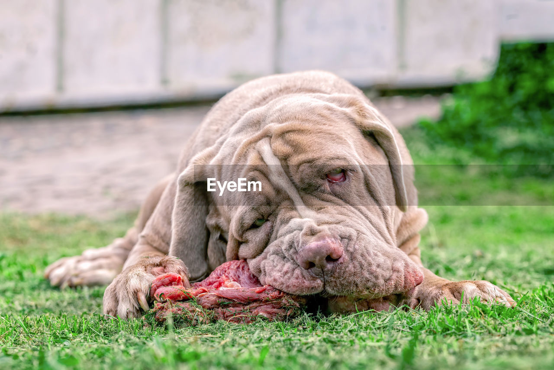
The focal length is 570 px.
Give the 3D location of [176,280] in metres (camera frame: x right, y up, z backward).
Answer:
(-0.52, -0.50, -2.98)

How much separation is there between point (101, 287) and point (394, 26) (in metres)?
10.2

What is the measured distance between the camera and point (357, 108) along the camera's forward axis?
3586mm

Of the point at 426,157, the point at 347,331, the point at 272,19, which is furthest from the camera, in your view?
the point at 272,19

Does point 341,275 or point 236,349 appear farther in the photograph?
point 341,275

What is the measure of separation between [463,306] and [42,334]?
191 centimetres

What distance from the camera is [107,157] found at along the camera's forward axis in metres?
11.4

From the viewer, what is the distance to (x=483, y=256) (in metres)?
4.93

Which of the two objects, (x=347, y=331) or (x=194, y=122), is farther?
(x=194, y=122)

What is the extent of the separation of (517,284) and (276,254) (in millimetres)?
1713

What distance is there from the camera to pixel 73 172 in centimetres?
1073

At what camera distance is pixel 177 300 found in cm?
279

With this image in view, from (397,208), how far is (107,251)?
8.64ft

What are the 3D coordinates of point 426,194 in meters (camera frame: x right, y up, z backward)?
(2.46, -0.15, -9.38)

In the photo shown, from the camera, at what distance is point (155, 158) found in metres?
11.2

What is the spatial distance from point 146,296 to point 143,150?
29.8 feet

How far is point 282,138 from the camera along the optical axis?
3.26 m

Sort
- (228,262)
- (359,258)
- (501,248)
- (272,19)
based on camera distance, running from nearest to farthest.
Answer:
(359,258) → (228,262) → (501,248) → (272,19)

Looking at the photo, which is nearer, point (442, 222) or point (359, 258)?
point (359, 258)

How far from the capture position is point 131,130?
42.1 feet

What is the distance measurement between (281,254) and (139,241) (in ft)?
5.33

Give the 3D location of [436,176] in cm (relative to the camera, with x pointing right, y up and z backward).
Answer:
(278, 14, -998)

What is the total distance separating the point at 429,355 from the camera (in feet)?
6.14
